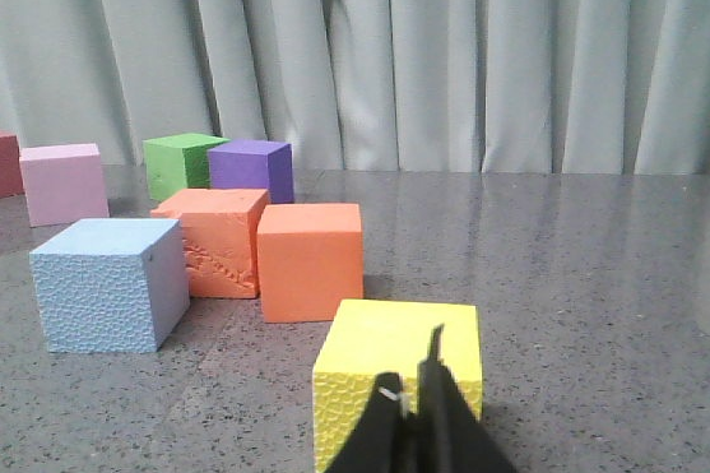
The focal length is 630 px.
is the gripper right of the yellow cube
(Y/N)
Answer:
Y
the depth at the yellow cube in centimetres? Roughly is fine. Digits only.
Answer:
24
